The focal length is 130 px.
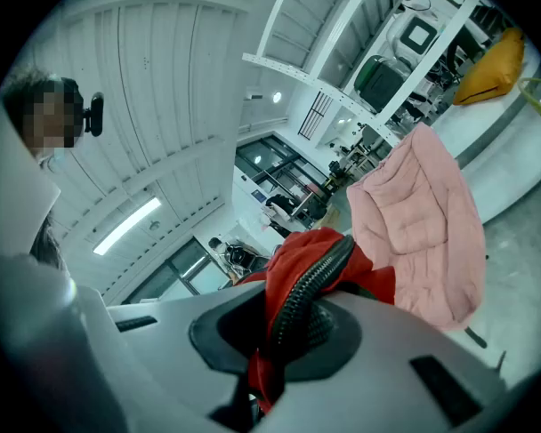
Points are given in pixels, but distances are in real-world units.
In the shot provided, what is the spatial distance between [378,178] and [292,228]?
3.01m

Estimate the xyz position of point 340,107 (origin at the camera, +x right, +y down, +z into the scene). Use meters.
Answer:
(2.691, -4.338, 4.019)

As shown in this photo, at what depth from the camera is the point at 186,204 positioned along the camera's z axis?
2.68 m

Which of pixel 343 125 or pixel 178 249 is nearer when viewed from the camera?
pixel 178 249

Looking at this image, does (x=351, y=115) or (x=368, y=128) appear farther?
(x=351, y=115)

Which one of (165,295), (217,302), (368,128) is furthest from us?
(165,295)

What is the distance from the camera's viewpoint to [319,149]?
543.3 cm

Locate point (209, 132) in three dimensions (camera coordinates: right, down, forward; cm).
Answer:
(-98.0, -133.4, 184.2)

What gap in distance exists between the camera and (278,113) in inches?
209.38

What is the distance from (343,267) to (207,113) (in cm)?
231.0

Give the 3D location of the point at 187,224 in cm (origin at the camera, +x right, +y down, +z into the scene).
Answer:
(-201.1, 19.3, 298.8)

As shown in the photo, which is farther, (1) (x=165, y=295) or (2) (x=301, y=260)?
(1) (x=165, y=295)

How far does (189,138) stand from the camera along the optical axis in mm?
1654

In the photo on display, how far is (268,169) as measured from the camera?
4858mm

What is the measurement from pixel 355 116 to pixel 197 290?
301.81 inches

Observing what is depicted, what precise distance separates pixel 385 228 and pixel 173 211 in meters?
3.26

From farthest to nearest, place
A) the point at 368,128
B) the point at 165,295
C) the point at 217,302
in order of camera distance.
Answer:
the point at 165,295
the point at 368,128
the point at 217,302

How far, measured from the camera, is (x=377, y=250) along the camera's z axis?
1.934 feet

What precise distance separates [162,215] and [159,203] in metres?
0.93

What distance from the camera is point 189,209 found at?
113.05 inches

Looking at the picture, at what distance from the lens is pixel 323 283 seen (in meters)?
0.07

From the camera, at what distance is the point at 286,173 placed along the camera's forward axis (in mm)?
4925

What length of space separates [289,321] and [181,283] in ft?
12.41
